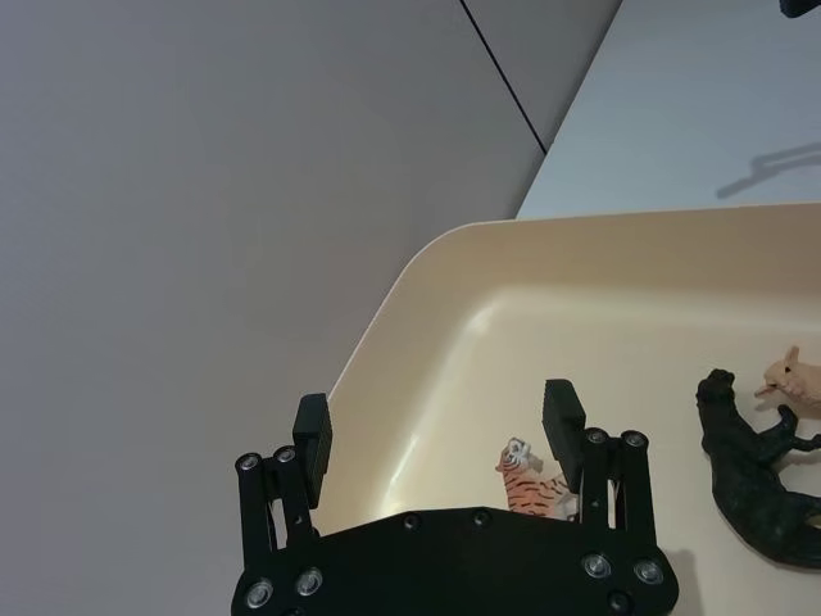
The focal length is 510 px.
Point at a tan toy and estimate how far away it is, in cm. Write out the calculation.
Position in the image: (790, 377)
Edges: (788, 397), (797, 346)
Apparent span = sqrt((797 - 788)^2 + (397 - 346)^2) = 52 px
True span: about 2.7 cm
Depth = focal length * true span / apparent span = 510 * 2.7 / 52 = 26.5 cm
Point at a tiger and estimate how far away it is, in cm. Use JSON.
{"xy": [534, 494], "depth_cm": 28.5}
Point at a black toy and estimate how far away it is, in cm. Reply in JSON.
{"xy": [771, 516], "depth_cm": 21.6}
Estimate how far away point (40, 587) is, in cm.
22.4
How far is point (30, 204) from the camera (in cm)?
20.8
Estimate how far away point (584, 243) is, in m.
0.334
